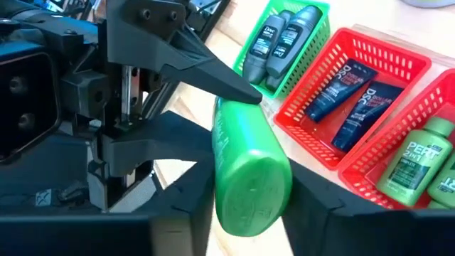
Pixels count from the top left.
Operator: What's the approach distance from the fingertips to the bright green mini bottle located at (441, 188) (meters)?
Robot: 0.10 m
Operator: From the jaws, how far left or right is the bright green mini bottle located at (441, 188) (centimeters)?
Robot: 20 cm to the right
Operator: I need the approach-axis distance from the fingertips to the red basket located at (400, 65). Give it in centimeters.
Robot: 18 cm
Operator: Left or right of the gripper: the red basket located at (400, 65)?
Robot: right
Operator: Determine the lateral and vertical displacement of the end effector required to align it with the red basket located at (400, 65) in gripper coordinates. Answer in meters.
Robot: 0.19 m to the right and 0.03 m up
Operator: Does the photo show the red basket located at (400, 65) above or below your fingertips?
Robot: above
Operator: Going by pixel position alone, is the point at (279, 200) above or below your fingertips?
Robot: below
